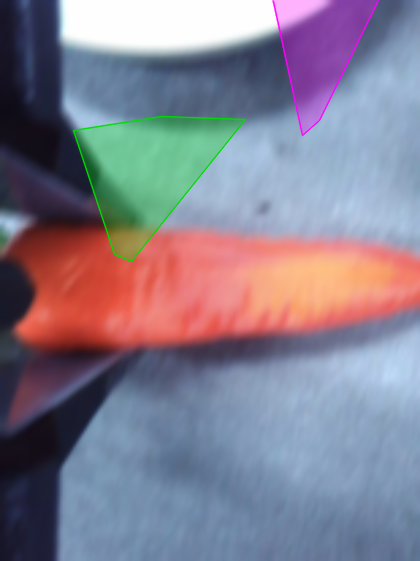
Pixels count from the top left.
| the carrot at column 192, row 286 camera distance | 10.2 cm |
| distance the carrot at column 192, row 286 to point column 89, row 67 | 10.8 cm |
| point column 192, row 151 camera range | 15.0 cm |
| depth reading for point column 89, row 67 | 15.4 cm |
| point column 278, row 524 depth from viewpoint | 12.8 cm |
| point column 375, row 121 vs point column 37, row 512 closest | point column 37, row 512 |
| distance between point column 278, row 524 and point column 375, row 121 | 14.9 cm |
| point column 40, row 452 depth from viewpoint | 7.3 cm |
